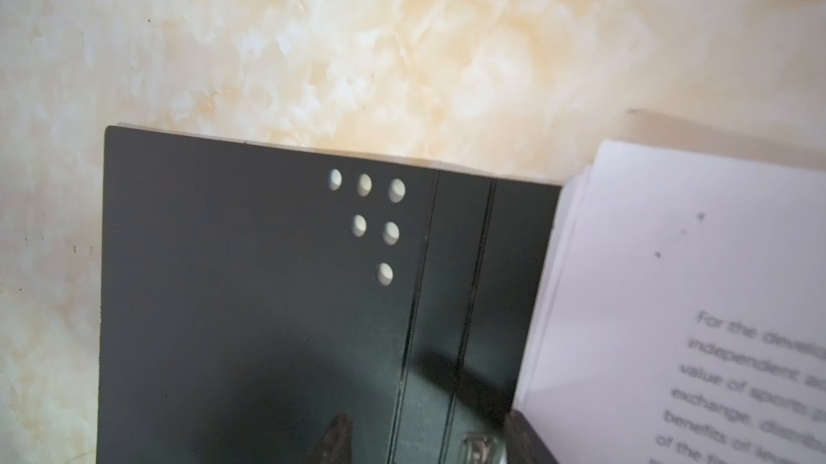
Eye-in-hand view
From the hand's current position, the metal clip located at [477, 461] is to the right.
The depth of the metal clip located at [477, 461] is 10.7 centimetres.
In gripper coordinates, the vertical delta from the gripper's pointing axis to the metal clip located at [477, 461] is 2.1 centimetres down.
